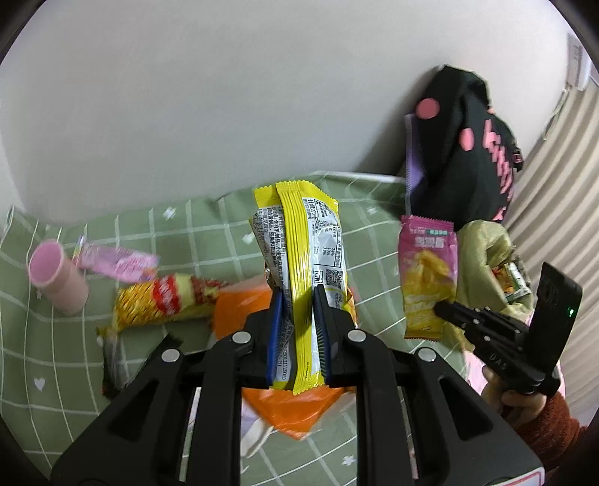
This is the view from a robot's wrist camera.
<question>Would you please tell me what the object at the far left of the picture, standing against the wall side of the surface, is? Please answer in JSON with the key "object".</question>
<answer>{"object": "pink cylindrical container"}</answer>
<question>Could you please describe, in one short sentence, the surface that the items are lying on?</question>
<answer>The items are lying on a green sheet with a white checked line pattern and small hearts.</answer>
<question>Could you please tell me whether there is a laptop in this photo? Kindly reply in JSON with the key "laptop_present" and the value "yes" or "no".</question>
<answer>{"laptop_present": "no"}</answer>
<question>What's the depth of the open yellow-green trash bag at pixel (483, 254) in this frame? Answer in a sentence.</question>
<answer>The distance between the lens and the open yellow-green trash bag at pixel (483, 254) is 0.267 m.</answer>
